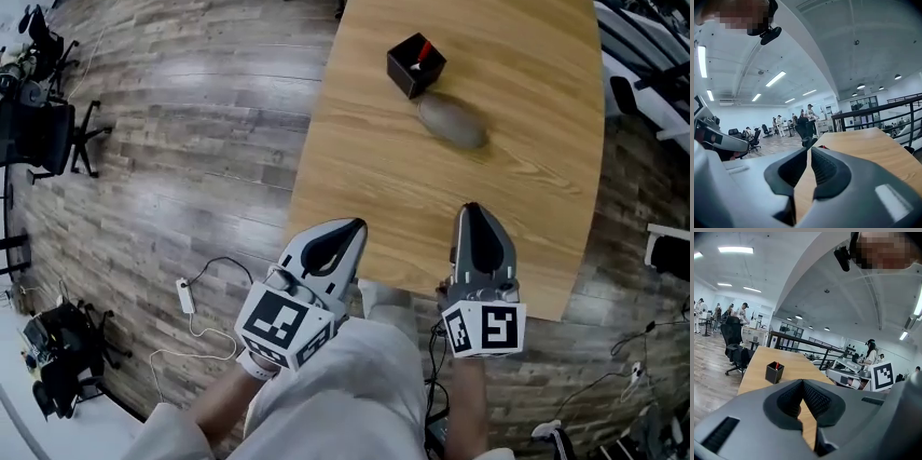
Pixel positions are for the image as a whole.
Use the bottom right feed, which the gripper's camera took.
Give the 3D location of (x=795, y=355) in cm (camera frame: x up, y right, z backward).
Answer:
(-17.0, -21.3, -111.1)

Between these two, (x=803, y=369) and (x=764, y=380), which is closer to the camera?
(x=764, y=380)

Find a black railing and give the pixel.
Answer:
(808,343)

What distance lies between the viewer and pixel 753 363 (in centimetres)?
48.7

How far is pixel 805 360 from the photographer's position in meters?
1.042

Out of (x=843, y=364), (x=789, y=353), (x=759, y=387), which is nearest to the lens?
(x=759, y=387)

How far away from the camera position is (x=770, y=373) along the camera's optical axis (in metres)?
0.383

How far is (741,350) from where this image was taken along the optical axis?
74.7 centimetres

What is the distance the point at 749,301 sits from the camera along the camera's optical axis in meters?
3.360

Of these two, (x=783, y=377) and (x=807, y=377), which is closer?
(x=783, y=377)

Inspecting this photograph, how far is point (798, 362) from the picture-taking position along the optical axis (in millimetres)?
886

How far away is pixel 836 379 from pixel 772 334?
119.0cm

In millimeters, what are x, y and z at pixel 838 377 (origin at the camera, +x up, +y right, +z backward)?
(-78, 78, -155)

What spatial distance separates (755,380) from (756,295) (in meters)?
6.002

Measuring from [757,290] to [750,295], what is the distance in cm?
118.5

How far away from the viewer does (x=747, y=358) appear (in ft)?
2.898

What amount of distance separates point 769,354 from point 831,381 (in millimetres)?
820

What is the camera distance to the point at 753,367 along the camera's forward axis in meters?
0.445
